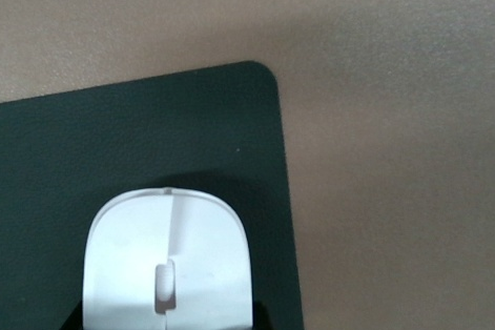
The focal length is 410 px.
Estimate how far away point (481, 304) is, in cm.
17.6
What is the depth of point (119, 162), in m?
0.163
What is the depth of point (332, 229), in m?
0.169
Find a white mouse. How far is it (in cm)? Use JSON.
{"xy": [168, 276], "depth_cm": 13.0}
